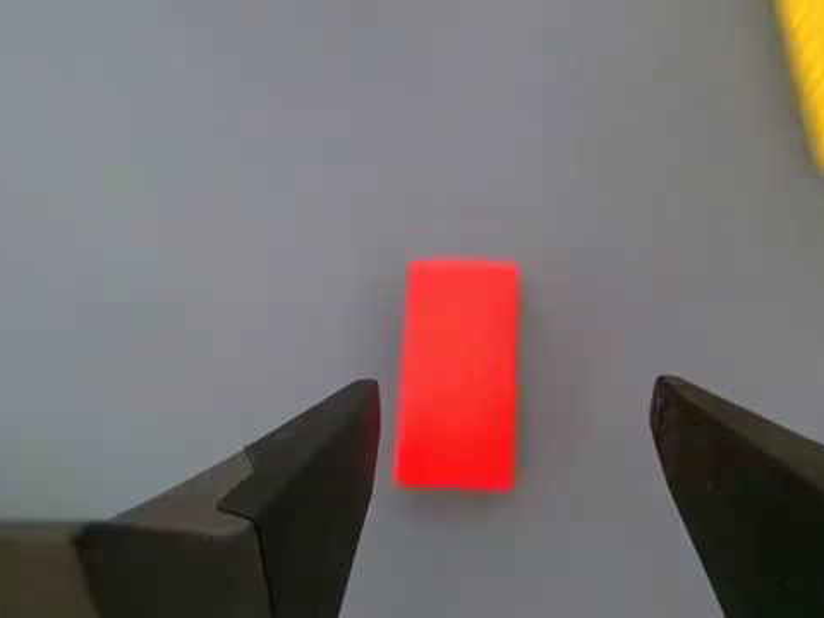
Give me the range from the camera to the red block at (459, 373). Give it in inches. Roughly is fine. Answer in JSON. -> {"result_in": 6}
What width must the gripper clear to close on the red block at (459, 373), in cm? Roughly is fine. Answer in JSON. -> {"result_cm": 3}
